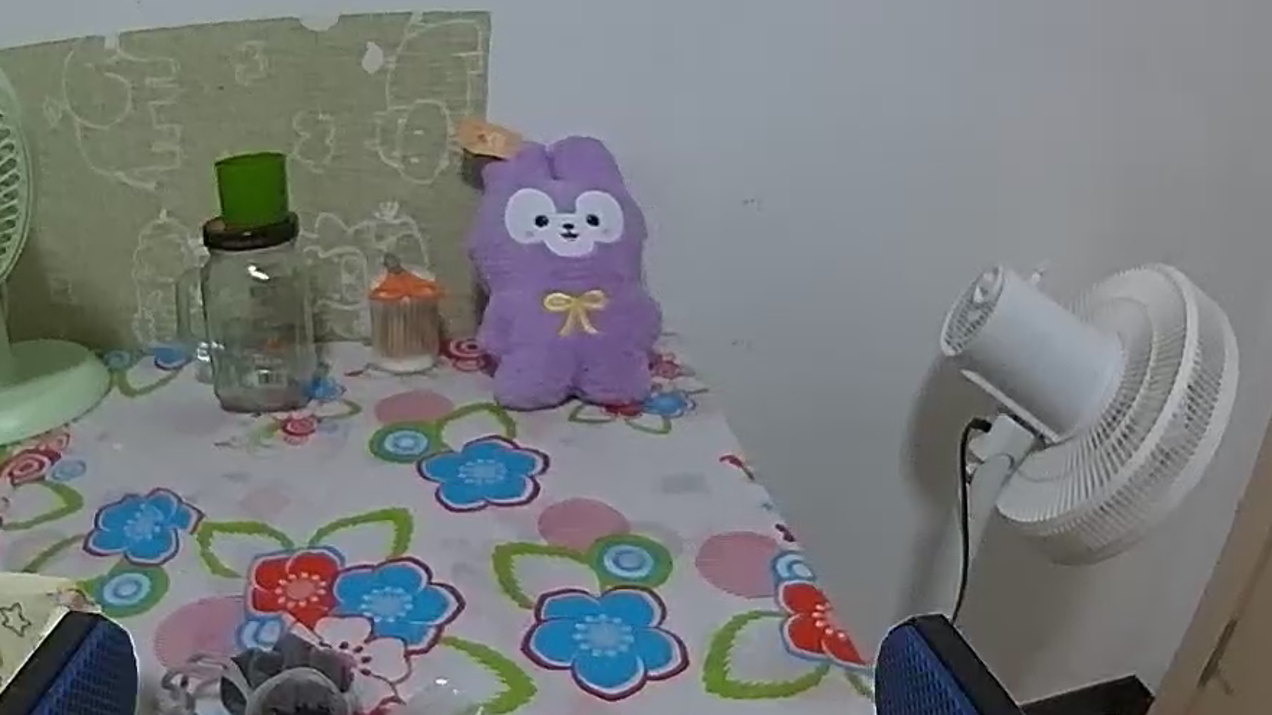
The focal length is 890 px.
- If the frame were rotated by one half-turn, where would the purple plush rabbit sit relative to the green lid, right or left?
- Left.
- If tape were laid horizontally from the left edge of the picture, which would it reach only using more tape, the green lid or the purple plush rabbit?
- The purple plush rabbit.
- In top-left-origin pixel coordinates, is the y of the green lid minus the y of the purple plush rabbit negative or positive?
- Negative.
